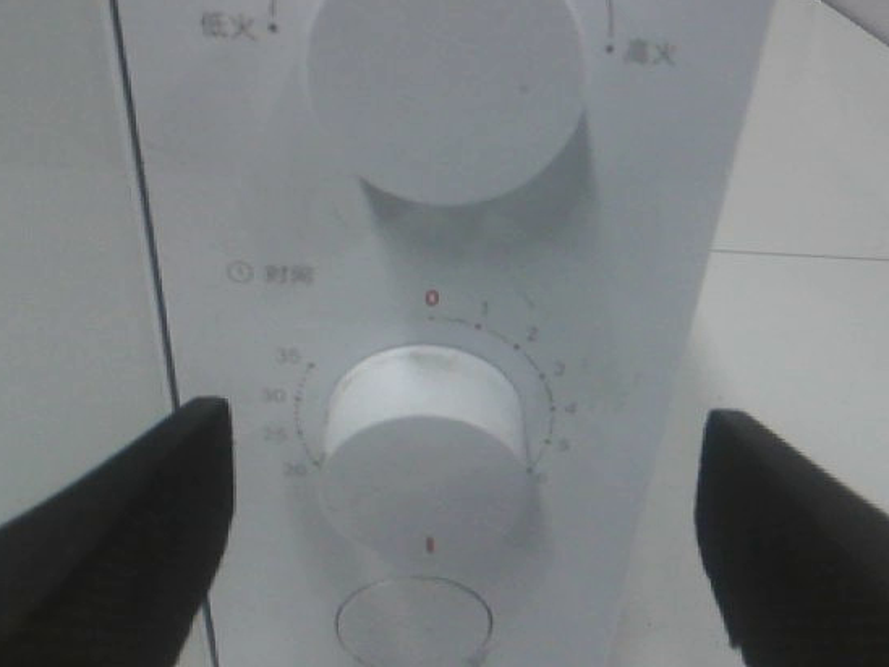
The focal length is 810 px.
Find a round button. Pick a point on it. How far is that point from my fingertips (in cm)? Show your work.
Where the fingertips would meet: at (476, 459), depth ≈ 12.0 cm
Round button: at (416, 628), depth ≈ 18.1 cm
Forward = object depth - fingertip depth = 18.1 - 12.0 = 6.1 cm
Right of the fingertips ≈ -1.3 cm
Down from the fingertips ≈ 5.3 cm
Total distance = √(forward² + right² + down²) = √(6.1² + (-1.3)² + 5.3²) = 8.2 cm
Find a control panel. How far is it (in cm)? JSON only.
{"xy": [655, 216], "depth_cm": 13.1}
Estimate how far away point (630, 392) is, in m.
0.150
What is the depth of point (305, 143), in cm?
12.3
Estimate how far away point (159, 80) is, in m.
0.118
